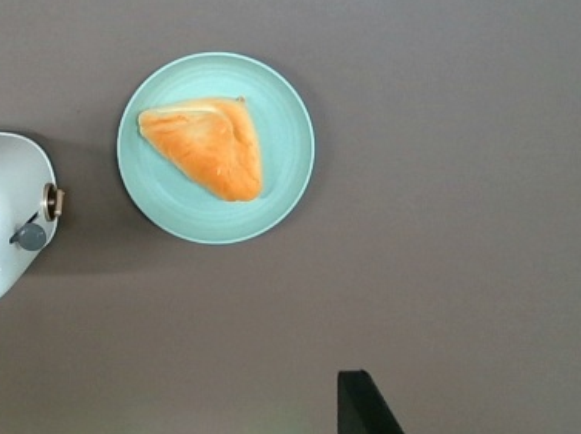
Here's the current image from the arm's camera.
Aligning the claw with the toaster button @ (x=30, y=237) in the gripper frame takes 5.5 inches left and 2.1 inches down.
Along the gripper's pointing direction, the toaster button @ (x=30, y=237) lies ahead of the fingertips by 13.3 inches.
